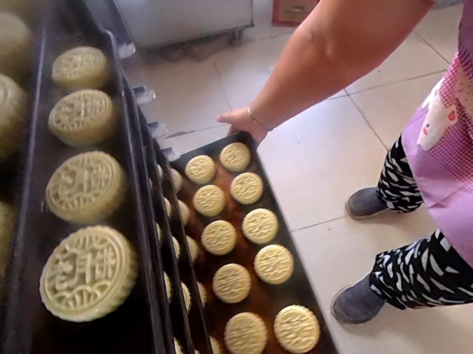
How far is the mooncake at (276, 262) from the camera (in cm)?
50.0
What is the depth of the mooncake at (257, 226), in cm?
54.3
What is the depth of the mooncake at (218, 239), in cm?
55.8
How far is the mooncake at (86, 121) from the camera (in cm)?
30.3
